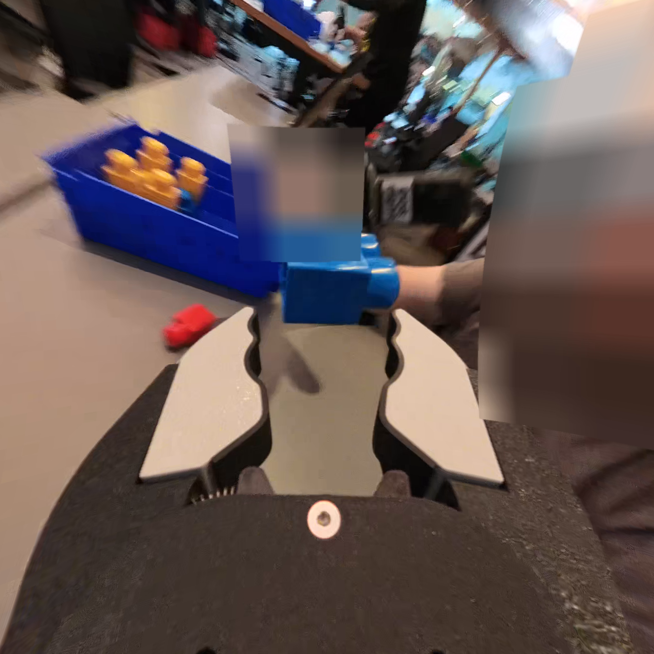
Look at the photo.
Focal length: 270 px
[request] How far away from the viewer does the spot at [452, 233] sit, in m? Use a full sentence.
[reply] From where the picture was taken, the spot at [452, 233] is about 2.906m away.
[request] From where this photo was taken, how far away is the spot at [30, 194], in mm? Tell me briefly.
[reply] The camera is separated from the spot at [30, 194] by 384mm.
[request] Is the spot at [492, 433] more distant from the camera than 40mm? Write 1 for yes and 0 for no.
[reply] 1
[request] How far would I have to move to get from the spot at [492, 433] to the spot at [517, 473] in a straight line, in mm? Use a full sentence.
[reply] The distance of the spot at [492, 433] from the spot at [517, 473] is about 10mm.
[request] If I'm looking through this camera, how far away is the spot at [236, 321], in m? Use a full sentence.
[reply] In camera coordinates, the spot at [236, 321] has a depth of 0.113m.
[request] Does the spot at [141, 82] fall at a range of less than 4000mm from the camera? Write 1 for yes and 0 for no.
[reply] 1
